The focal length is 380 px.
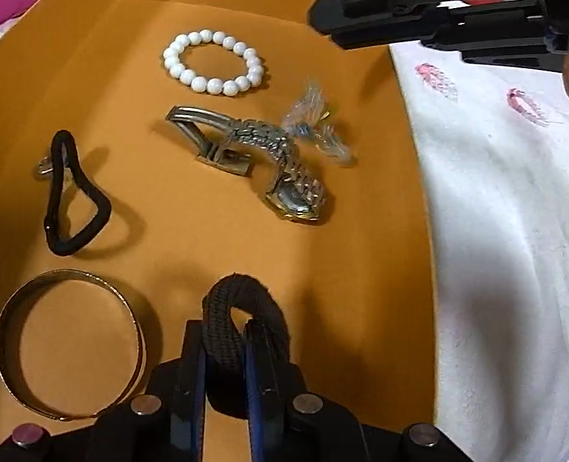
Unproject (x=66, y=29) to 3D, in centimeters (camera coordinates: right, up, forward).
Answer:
(-13.5, 13.3, 19.2)

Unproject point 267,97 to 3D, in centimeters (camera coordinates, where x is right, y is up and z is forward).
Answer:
(-0.9, 8.2, 22.7)

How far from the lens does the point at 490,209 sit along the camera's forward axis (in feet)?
0.779

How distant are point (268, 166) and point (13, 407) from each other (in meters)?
0.166

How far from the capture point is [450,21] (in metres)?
0.146

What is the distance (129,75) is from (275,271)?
15.1cm

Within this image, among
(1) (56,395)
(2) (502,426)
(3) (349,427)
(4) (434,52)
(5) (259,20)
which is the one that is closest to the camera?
(3) (349,427)

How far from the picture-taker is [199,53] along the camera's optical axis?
0.233 meters

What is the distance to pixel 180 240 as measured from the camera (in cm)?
16.6

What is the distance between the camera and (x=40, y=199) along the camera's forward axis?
0.156 meters

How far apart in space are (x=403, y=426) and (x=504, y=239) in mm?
170

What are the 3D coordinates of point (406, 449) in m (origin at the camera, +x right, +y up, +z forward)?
(0.026, -0.043, 0.065)

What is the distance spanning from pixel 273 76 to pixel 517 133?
26.0cm

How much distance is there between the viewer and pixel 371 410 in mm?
134

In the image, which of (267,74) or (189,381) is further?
(267,74)

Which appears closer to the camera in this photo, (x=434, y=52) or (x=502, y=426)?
(x=502, y=426)

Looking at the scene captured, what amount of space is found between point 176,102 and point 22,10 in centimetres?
20.0

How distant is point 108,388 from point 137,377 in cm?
1.3

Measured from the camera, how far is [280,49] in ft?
0.858

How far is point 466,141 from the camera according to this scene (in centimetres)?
27.6

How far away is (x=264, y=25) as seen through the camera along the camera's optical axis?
0.277m

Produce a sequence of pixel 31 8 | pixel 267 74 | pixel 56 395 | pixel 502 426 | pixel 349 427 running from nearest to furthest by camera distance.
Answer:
1. pixel 349 427
2. pixel 56 395
3. pixel 31 8
4. pixel 502 426
5. pixel 267 74

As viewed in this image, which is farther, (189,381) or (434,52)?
(434,52)
